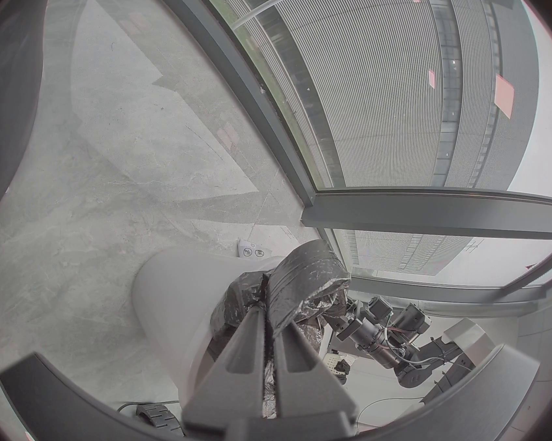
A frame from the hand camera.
Q: Please report the distance between the lens and the spot at pixel x=349, y=321. A rough figure will do.
A: 24 cm
Q: distance camera the spot at pixel x=241, y=123
A rough figure will do.
A: 43 cm
Q: From where this photo was taken, how far away is the spot at pixel x=211, y=208? A rough figure will do.
A: 37 cm
Q: Looking at this photo, what's the depth of the spot at pixel x=152, y=237? A rough figure will do.
A: 26 cm
Q: By how much does the camera's distance to the spot at pixel x=199, y=177 exceed its distance to the spot at pixel x=149, y=120? A rough figure will do.
A: 11 cm
Q: What is the distance between the camera and the spot at pixel x=167, y=87? A rough figure will do.
A: 24 cm
